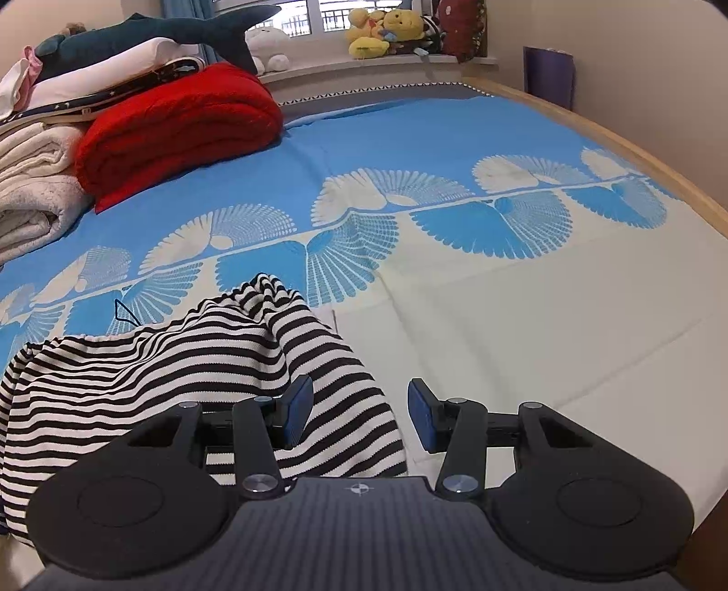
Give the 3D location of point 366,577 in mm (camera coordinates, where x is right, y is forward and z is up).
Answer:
(1, 36, -38)

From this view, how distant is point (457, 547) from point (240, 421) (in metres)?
0.061

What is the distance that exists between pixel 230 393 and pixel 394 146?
63.4 centimetres

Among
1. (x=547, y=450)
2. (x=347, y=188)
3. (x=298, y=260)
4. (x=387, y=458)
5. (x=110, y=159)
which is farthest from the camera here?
(x=110, y=159)

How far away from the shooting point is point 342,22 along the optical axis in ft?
5.164

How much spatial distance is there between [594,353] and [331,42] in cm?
200.2

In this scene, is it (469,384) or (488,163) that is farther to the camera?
(488,163)

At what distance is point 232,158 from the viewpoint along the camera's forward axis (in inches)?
30.28

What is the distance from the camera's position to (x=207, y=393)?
0.234 m

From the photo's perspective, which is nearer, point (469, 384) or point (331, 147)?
point (469, 384)

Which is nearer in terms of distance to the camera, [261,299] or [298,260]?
[261,299]

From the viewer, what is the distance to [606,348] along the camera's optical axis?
0.284 metres

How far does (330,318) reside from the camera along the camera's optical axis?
354mm

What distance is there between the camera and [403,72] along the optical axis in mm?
1141

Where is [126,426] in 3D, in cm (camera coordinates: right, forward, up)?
(-18.9, 21.3, -9.8)

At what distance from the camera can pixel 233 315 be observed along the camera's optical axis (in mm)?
295

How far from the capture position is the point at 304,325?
0.279 m

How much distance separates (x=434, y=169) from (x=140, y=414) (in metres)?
0.591

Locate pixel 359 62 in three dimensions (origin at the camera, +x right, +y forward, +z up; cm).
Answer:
(-1.0, 108.1, 93.9)

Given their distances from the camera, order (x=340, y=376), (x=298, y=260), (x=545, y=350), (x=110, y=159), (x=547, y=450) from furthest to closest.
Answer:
(x=110, y=159) → (x=298, y=260) → (x=545, y=350) → (x=340, y=376) → (x=547, y=450)

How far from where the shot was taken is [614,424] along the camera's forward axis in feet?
0.744

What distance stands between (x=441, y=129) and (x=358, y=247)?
1.731ft

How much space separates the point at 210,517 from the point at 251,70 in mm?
1078
